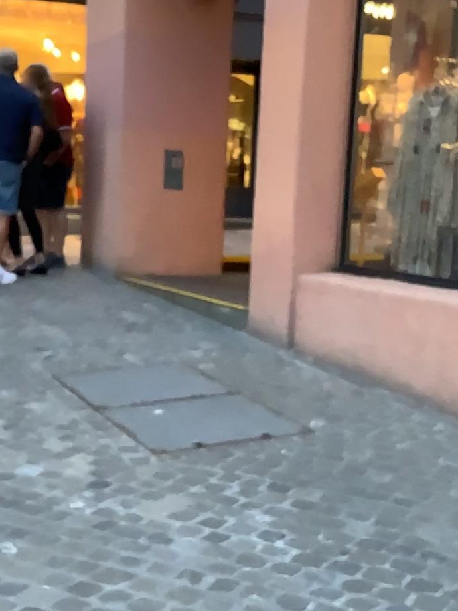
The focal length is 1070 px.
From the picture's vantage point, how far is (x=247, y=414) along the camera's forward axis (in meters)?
4.58

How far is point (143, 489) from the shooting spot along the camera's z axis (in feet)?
12.0

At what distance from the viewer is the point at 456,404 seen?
4.62m

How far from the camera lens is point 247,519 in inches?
133
